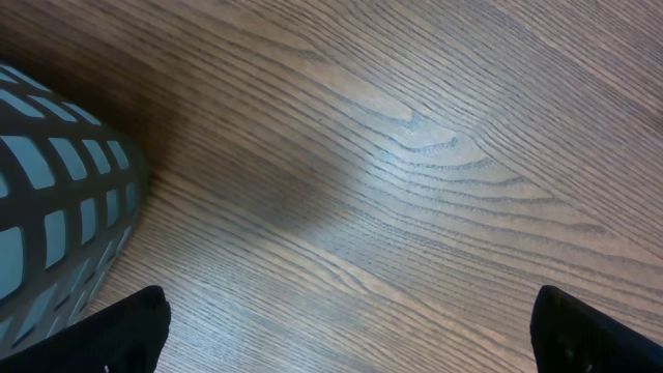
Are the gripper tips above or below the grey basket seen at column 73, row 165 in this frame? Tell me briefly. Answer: The gripper tips appear below the grey basket seen at column 73, row 165 in the frame.
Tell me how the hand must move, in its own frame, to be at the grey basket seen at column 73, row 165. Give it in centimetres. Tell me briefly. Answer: 10.6 centimetres to the left, 2.0 centimetres up and 5.6 centimetres forward.
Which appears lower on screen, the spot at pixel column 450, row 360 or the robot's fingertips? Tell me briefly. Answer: The spot at pixel column 450, row 360 is lower in the picture.
